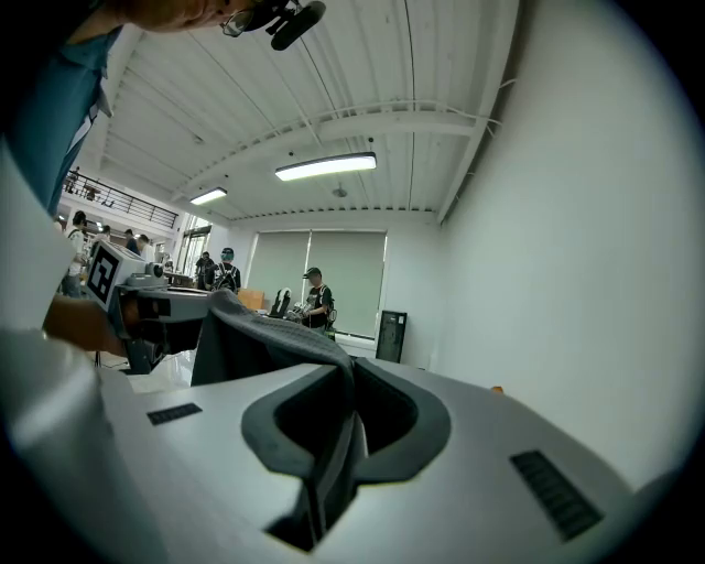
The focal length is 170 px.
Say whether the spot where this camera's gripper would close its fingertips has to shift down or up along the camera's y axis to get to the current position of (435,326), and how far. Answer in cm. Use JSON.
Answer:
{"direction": "down", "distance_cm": 67.6}

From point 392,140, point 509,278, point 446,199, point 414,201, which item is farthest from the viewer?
point 414,201

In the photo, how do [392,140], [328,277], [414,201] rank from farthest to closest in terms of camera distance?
1. [328,277]
2. [414,201]
3. [392,140]

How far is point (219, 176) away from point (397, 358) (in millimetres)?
4041

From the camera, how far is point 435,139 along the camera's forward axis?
1.26 m

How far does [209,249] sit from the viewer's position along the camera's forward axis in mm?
4298

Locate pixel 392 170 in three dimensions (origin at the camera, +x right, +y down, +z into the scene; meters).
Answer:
(0.489, -1.426, 1.867)

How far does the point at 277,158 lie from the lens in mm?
1755

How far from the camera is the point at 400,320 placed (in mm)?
2321

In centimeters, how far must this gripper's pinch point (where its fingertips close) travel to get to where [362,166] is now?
179.2

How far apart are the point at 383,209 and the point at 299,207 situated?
171.6 centimetres

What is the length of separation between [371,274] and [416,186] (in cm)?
166.5

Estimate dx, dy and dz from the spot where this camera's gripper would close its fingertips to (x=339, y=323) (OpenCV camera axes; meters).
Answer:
(-0.276, 0.757, 3.054)

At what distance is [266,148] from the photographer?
4.696 feet

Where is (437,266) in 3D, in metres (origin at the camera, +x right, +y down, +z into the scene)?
(1.400, -0.262, 2.613)

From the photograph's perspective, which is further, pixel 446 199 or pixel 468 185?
pixel 446 199

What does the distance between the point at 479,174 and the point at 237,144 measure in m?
2.78

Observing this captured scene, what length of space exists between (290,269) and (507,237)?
3.65 m

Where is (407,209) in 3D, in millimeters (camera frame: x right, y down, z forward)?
(949, -1298, 2791)

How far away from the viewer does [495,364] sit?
2.906 ft

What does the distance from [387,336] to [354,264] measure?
1.50 meters

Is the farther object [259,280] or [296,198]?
[259,280]

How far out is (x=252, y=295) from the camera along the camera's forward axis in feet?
11.26

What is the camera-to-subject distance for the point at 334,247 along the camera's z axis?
3.36 m

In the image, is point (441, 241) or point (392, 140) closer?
point (392, 140)

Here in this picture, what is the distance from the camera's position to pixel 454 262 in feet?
6.92

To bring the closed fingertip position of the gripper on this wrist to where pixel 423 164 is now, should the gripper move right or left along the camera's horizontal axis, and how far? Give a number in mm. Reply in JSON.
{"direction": "right", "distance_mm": 832}
